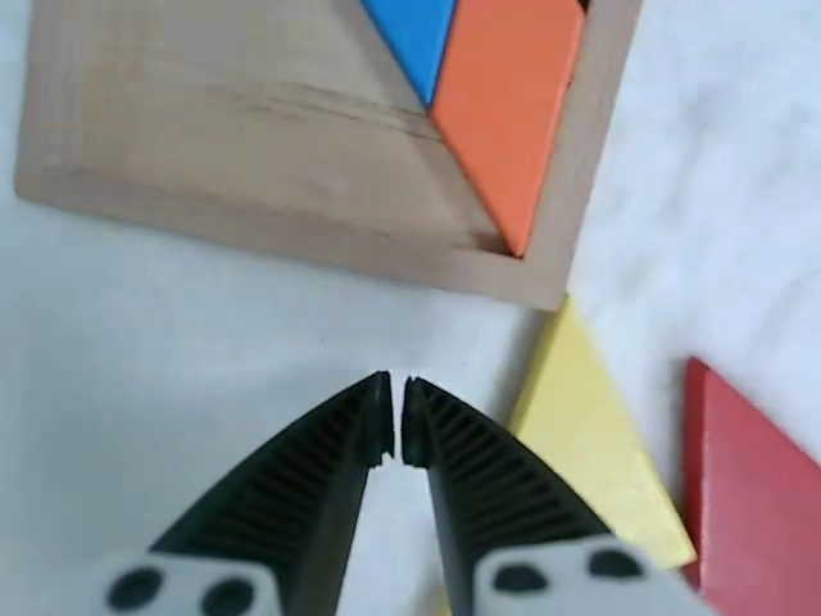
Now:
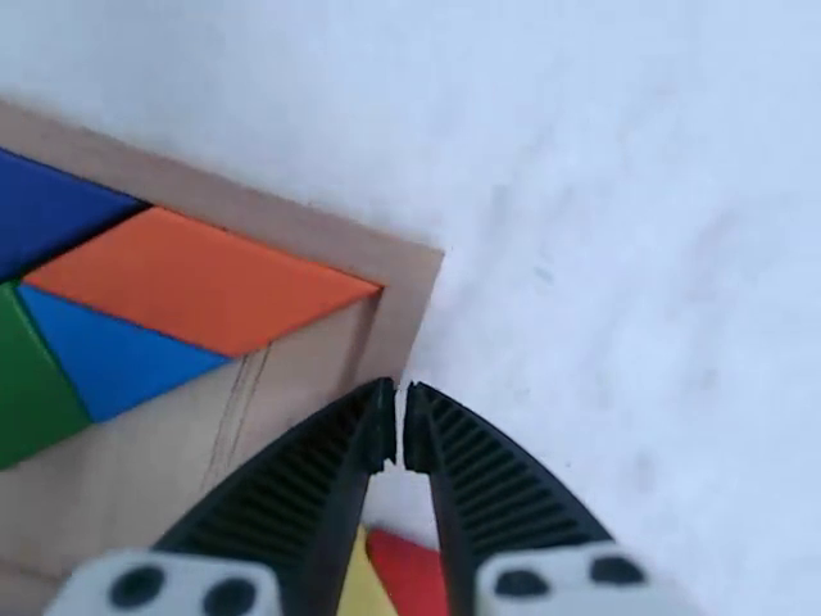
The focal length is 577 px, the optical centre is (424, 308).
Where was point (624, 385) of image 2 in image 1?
out of view
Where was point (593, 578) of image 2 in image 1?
on the gripper
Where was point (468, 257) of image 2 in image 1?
out of view
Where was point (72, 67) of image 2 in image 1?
out of view
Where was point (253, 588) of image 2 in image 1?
on the gripper
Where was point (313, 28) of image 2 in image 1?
out of view
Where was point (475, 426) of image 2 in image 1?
on the gripper
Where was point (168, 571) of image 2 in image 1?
on the gripper
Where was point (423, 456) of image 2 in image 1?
on the gripper
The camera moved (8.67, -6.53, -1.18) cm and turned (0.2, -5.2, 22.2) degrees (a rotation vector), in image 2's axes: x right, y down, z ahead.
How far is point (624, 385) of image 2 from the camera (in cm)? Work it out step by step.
In image 1: out of view, so can't triangulate
Depth by eye ≈ 13.7 cm
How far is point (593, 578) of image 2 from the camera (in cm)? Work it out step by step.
In image 1: it moves with the camera, so can't triangulate
Depth by eye ≈ 7.4 cm
